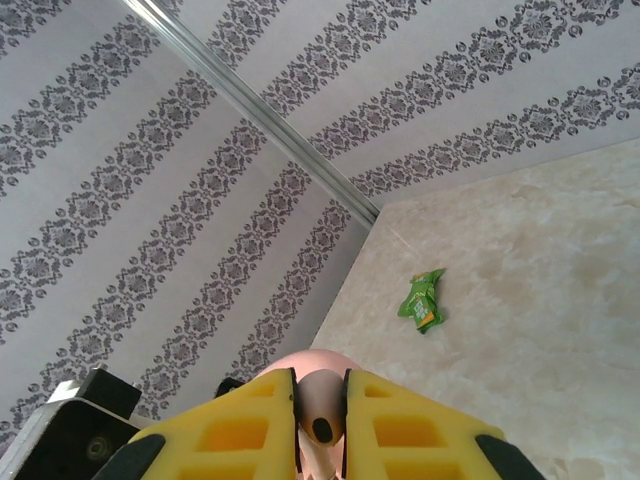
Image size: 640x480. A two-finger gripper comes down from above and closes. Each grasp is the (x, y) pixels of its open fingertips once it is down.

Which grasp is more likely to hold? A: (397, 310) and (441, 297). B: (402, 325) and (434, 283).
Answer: A

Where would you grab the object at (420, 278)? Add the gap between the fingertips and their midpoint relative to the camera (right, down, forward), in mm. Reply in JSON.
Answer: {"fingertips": [[396, 314], [443, 293]], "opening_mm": 90, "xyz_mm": [156, 95, 621]}

